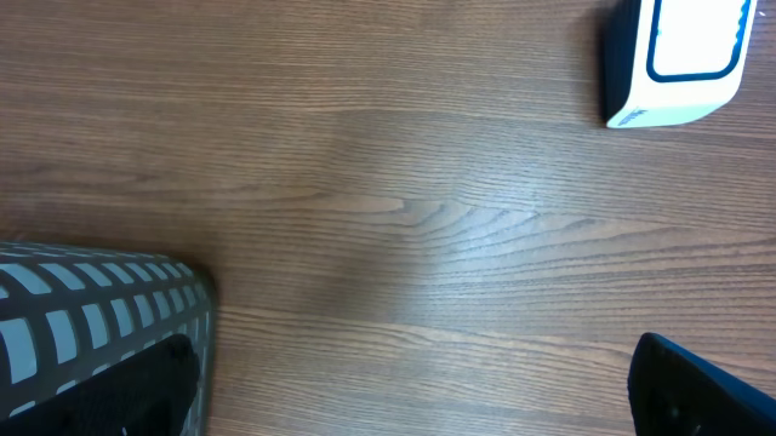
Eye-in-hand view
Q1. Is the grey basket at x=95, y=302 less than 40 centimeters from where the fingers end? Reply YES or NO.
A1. YES.

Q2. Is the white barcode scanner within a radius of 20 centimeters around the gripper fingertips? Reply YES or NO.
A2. NO.

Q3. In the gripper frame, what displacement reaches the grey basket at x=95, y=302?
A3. 15.5 centimeters to the left, 5.8 centimeters down, 9.4 centimeters forward.

